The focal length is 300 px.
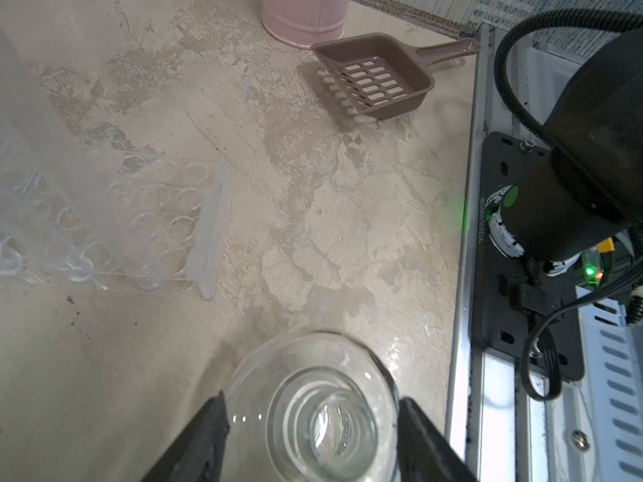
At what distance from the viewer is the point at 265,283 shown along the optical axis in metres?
0.196

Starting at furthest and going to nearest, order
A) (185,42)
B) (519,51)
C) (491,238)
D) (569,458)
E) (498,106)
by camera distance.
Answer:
(519,51), (498,106), (185,42), (491,238), (569,458)

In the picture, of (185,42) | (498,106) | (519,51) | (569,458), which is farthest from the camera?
(519,51)

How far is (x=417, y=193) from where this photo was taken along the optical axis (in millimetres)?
254

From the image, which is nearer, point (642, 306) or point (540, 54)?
point (642, 306)

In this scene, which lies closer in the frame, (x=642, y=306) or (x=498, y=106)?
(x=642, y=306)

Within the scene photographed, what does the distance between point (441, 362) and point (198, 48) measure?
0.328m

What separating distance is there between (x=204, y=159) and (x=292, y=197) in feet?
0.239

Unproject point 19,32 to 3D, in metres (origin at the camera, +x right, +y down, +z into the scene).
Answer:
(-0.267, -0.172, 0.257)

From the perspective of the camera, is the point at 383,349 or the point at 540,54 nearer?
the point at 383,349

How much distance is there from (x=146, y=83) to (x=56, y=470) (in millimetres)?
260

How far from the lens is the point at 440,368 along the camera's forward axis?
19.2 cm

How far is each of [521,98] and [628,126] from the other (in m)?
0.253

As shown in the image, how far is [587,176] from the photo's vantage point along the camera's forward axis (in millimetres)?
163

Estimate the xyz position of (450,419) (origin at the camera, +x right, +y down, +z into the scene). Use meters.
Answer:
(0.075, 0.098, 0.180)

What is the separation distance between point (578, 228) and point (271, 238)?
0.187m

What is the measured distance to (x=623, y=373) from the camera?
211 mm

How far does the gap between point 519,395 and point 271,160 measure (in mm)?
230

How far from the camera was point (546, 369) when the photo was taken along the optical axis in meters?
0.185

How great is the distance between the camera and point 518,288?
209 millimetres

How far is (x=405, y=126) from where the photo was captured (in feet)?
0.950

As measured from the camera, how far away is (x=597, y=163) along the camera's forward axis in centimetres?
14.3

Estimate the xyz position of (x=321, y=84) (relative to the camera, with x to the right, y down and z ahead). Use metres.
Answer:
(-0.001, -0.143, 0.297)
